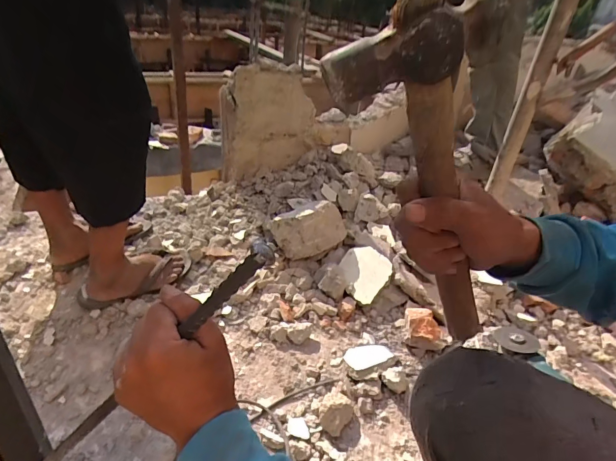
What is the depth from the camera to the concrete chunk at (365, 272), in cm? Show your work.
Edge pixels: (379, 252), (347, 292)
Real size parallel to the image plane ~ 13.2 cm
Apparent size = sqrt((379 - 347)**2 + (292 - 252)**2) = 51 px
Focal length ~ 390 px
Depth = focal length * real size / apparent size = 390 * 13.2 / 51 = 100.9 cm
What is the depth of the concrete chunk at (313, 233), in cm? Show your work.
Edge pixels: (276, 244), (342, 217)
Real size parallel to the image plane ~ 19.1 cm
Apparent size = sqrt((342 - 276)**2 + (244 - 217)**2) = 71 px
Depth = focal length * real size / apparent size = 390 * 19.1 / 71 = 104.9 cm
